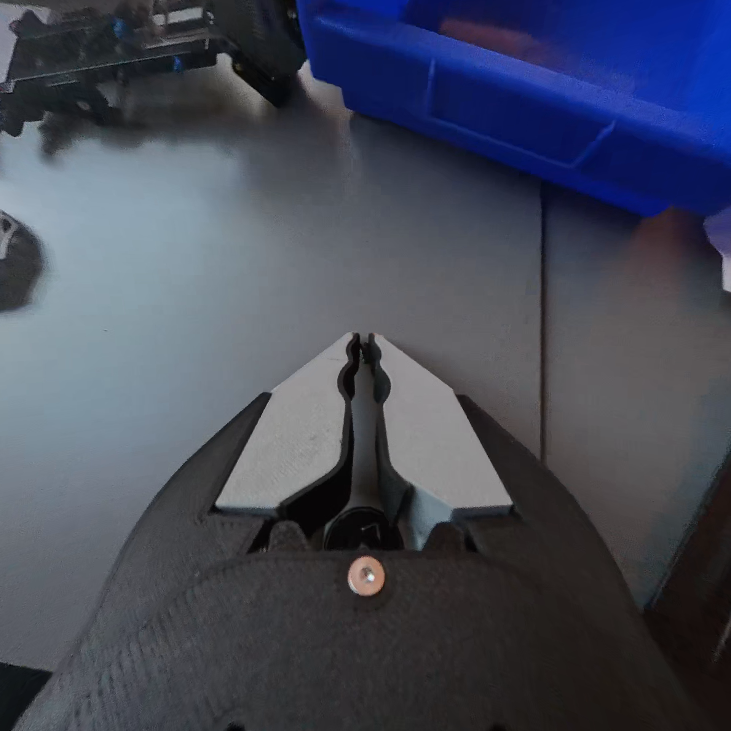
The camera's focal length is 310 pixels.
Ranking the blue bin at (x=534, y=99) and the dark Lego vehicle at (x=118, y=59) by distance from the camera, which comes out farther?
the dark Lego vehicle
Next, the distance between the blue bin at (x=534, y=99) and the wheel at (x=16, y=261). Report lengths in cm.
26.9 cm
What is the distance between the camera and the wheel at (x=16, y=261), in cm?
16.8 cm
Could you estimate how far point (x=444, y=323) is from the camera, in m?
0.158 m
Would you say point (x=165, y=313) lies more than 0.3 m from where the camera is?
no
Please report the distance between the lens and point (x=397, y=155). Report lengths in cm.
18.1 cm
